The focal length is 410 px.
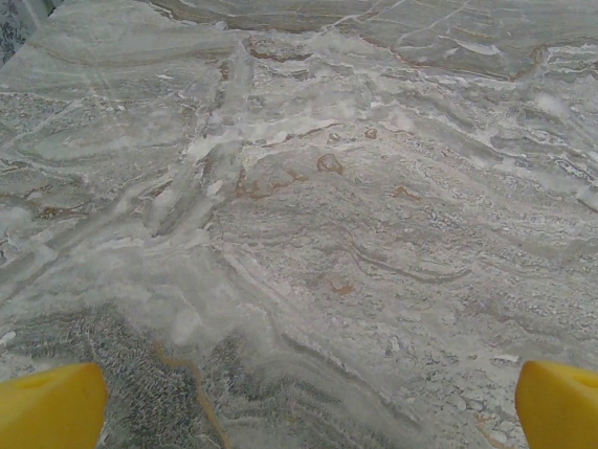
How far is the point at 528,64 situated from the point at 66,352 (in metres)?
0.31

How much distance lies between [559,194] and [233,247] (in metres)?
0.16

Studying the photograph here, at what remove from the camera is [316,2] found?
0.34 metres

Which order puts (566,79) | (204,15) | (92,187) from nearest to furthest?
(92,187), (566,79), (204,15)

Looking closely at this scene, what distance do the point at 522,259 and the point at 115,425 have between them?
0.17m

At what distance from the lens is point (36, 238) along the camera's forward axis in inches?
7.75

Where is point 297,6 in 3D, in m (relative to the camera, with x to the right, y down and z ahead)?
(-0.001, -0.176, 0.334)

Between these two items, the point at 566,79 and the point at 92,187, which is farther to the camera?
the point at 566,79

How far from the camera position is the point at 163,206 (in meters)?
0.21

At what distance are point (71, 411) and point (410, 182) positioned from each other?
0.17 metres

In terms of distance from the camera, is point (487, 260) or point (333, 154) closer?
point (487, 260)

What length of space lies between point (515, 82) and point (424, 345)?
0.633 feet

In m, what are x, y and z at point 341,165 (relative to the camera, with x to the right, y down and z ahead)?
(0.023, -0.031, 0.218)

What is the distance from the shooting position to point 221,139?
23.5 cm

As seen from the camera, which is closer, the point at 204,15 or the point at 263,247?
the point at 263,247

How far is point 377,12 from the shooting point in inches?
12.75

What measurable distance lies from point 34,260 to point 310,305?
0.426 ft

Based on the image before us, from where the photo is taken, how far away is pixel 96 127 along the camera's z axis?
24.8cm

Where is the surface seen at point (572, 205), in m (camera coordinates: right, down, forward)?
(0.132, -0.009, 0.196)

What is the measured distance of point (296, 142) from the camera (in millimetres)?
231

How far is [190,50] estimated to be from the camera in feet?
0.98

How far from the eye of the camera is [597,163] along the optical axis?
21.2cm

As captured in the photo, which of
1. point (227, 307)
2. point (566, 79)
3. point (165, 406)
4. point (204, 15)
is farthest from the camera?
point (204, 15)
